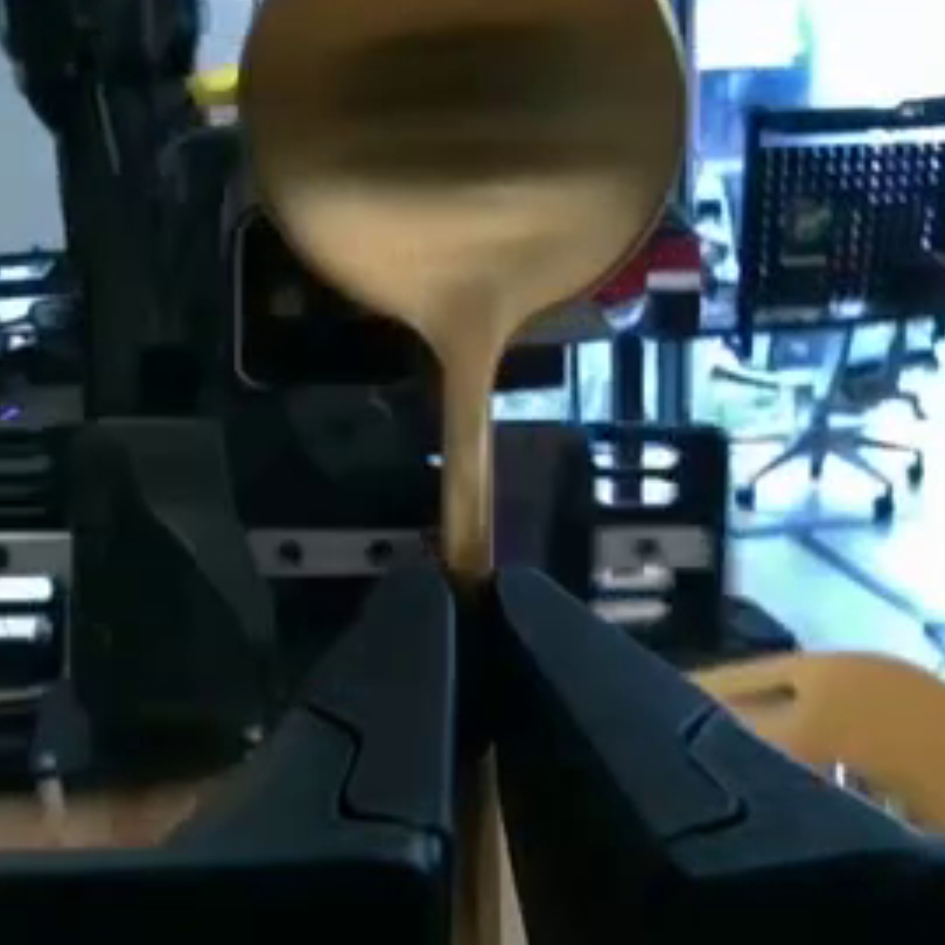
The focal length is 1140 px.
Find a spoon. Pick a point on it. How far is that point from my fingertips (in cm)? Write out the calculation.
Where the fingertips would meet: at (494, 607), depth ≈ 10.9 cm
Spoon: at (460, 61), depth ≈ 10.6 cm
Forward = object depth − fingertip depth = 10.6 − 10.9 = -0.3 cm
Right of the fingertips ≈ -0.3 cm
Down from the fingertips ≈ -5.1 cm
Total distance = √(forward² + right² + down²) = √((-0.3)² + (-0.3)² + (-5.1)²) = 5.1 cm
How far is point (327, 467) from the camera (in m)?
0.25
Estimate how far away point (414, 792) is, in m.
0.06
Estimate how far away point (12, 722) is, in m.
0.64
